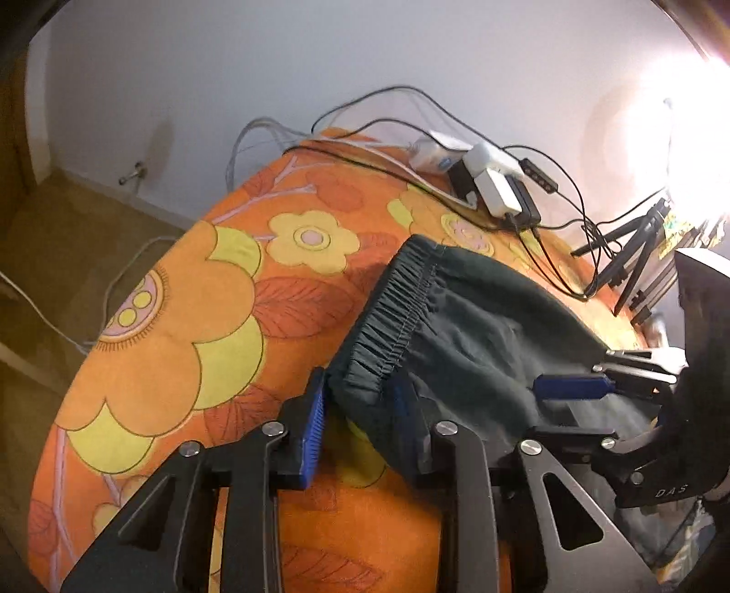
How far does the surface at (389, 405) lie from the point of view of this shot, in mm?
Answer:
108
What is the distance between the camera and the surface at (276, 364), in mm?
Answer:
127
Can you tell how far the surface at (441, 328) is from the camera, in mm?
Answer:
155
